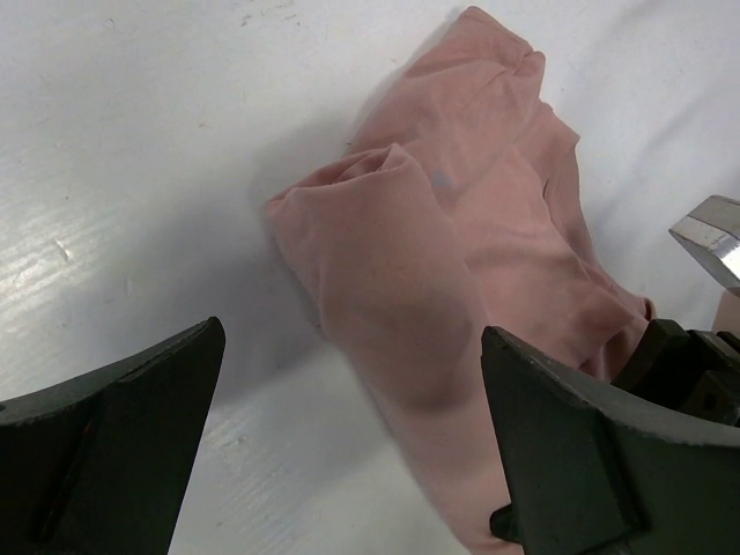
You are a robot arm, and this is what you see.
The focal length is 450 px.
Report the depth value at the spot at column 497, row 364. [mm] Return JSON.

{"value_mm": 132}

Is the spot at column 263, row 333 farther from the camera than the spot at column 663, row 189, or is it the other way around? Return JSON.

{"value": "spot at column 663, row 189"}

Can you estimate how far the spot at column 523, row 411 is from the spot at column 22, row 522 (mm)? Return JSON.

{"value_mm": 99}

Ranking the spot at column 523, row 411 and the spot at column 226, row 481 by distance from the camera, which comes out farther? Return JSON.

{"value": "spot at column 226, row 481"}

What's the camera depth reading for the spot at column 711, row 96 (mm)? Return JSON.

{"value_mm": 349}

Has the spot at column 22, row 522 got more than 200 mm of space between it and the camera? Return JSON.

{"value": false}

